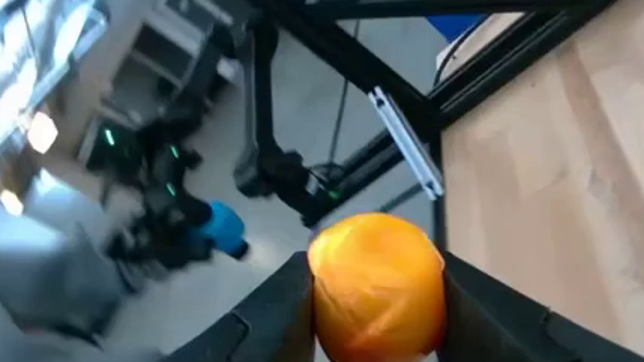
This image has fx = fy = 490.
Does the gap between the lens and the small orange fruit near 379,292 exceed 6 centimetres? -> yep
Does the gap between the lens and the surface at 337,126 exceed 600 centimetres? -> nope
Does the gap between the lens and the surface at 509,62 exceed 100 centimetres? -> nope
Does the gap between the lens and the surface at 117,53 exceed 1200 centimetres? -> nope
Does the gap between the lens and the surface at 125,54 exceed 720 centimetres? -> nope
